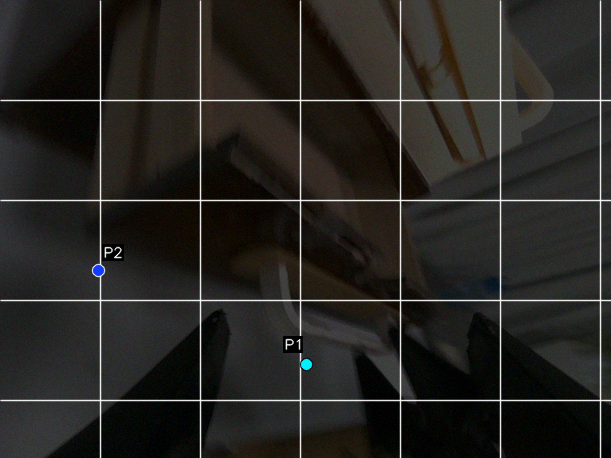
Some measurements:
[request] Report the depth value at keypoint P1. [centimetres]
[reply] 42.5 cm
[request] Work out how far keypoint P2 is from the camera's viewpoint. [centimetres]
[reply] 24.8 cm
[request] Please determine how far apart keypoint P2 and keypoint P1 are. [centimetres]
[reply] 25.6 cm
